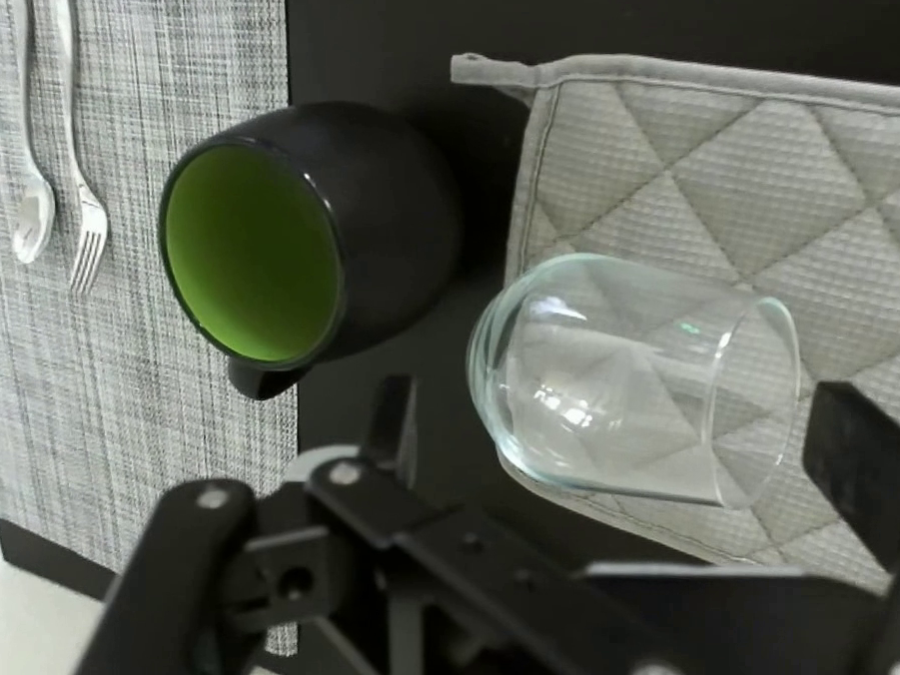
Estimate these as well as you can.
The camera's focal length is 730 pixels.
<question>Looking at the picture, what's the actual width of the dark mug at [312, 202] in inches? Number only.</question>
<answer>4.7</answer>
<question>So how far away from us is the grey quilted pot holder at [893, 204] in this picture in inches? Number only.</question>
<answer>10.3</answer>
